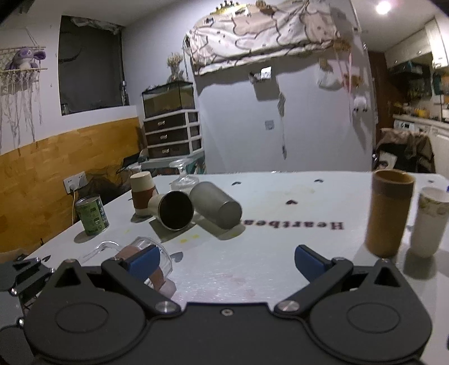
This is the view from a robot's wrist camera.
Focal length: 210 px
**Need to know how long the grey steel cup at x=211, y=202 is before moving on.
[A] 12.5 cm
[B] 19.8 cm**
A

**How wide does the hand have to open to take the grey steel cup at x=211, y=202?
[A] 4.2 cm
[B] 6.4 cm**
B

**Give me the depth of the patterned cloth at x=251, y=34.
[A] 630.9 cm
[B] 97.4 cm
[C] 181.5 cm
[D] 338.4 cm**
B

